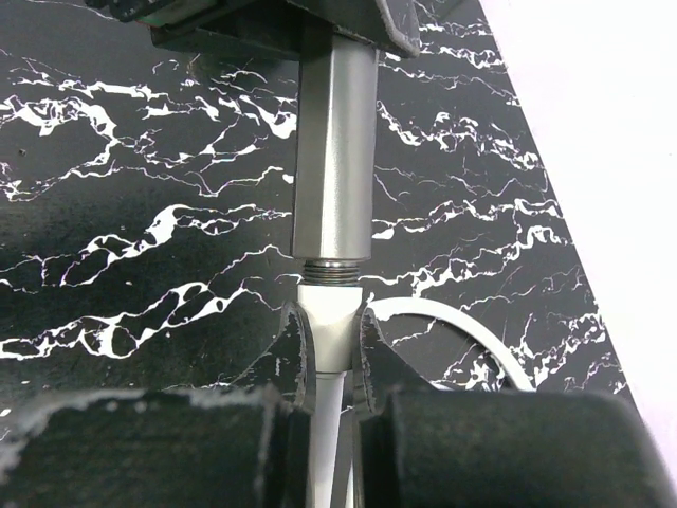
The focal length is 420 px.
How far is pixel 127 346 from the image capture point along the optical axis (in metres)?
0.24

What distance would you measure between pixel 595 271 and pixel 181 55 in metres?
0.56

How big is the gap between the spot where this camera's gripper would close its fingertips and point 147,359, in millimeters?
154

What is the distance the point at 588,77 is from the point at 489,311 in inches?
13.80

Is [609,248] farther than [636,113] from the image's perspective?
Yes

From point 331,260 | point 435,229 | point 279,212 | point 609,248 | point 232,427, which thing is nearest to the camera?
point 232,427

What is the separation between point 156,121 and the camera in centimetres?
29.0

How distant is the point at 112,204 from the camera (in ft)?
0.85

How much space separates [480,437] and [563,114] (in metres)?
0.64

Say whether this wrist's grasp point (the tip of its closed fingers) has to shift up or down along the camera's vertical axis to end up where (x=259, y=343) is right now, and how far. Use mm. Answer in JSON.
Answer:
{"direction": "down", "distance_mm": 39}

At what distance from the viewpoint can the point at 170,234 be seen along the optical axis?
0.894 ft

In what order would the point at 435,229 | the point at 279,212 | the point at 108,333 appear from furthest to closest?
1. the point at 435,229
2. the point at 279,212
3. the point at 108,333

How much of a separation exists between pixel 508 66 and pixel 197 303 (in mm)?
580

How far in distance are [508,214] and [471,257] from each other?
0.11m

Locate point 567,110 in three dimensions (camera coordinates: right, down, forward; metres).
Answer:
(0.306, -0.201, 0.559)

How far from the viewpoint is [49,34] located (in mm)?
267

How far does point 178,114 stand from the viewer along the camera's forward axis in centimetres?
30.0

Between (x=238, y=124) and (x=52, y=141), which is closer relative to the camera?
(x=52, y=141)

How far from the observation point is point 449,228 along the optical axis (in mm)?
431

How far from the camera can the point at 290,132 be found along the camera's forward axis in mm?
352

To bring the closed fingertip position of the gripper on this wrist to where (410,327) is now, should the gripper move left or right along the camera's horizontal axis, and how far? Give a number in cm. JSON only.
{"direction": "right", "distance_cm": 6.2}

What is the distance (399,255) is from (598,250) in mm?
340

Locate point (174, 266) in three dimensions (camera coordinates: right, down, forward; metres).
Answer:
(-0.109, 0.005, 0.268)

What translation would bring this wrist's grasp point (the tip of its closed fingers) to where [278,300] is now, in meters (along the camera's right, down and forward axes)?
(-0.045, 0.011, 0.152)

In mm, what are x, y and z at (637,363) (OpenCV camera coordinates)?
(386, 137, 536)

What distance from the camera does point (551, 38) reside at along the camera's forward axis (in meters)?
0.56

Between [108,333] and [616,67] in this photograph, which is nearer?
[108,333]
